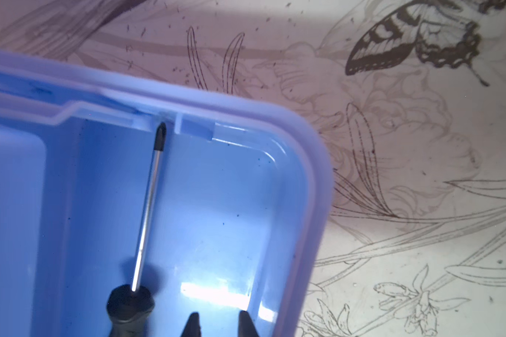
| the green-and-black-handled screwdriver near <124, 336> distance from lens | 149 mm. |
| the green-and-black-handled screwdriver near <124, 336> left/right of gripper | Left. |
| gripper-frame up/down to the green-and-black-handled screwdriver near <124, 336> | Down 54 mm. |
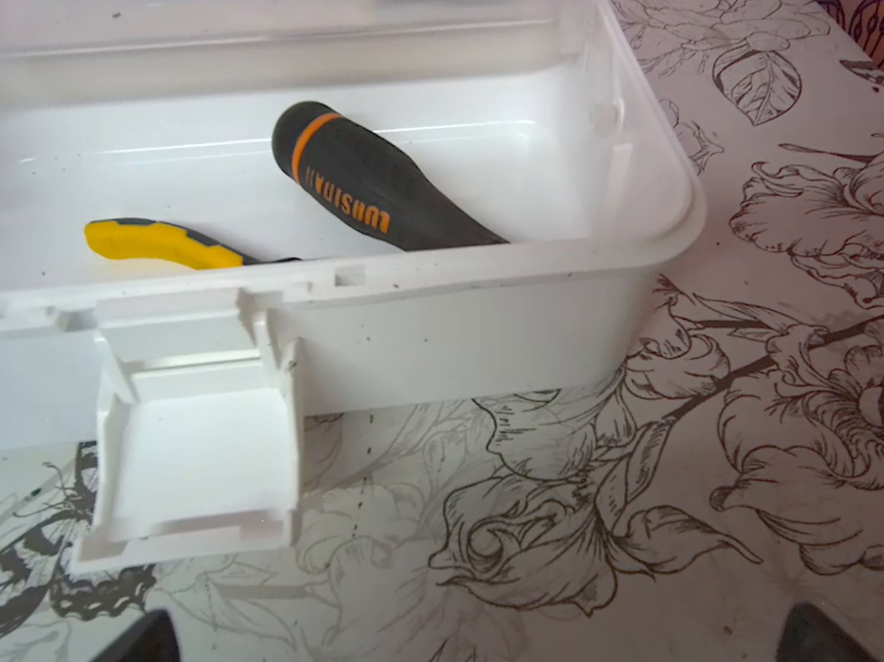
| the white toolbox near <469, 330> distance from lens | 165 mm. |
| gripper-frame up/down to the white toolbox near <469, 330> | Up 7 mm. |
